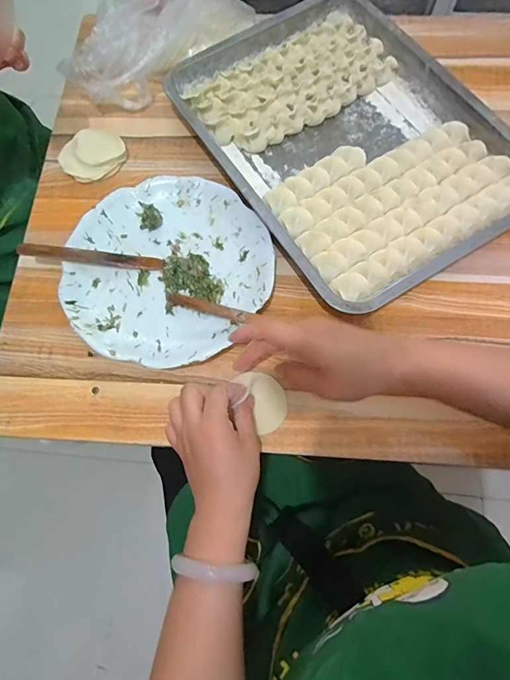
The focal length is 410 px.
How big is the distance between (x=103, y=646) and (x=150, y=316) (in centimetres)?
107.0

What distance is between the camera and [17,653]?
939 mm

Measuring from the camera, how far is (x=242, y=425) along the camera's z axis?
361 mm

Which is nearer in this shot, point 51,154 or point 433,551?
point 433,551

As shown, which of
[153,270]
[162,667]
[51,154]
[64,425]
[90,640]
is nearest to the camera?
[162,667]

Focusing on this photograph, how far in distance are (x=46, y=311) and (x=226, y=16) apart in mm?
447

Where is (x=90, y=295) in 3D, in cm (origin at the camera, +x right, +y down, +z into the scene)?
(-17.3, -4.7, 42.1)

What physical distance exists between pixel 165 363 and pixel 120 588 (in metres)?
1.018

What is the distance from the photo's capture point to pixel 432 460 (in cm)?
38.5

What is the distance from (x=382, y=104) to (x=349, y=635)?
556 mm

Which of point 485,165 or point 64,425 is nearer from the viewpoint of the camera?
point 64,425

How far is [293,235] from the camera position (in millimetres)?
441

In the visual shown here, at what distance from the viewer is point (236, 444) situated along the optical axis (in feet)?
1.099

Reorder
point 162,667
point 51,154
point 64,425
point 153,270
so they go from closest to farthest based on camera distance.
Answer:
point 162,667
point 64,425
point 153,270
point 51,154

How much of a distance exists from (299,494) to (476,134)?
0.499 metres

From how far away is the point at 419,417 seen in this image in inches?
15.85

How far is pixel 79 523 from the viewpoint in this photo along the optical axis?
1.098m

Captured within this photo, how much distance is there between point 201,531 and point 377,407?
0.666 feet

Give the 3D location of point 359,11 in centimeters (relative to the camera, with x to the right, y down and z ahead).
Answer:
(13.4, -42.6, 53.2)

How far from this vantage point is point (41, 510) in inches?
41.51

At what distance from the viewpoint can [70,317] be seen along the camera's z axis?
15.77 inches

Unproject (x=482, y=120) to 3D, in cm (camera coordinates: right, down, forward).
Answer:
(25.8, -25.0, 47.4)
